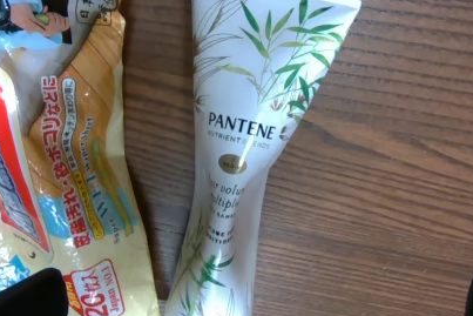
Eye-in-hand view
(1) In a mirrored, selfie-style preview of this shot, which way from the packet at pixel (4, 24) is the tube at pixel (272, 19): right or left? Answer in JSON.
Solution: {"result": "left"}
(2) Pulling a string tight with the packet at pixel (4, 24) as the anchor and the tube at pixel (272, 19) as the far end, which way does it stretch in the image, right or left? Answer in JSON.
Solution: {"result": "right"}
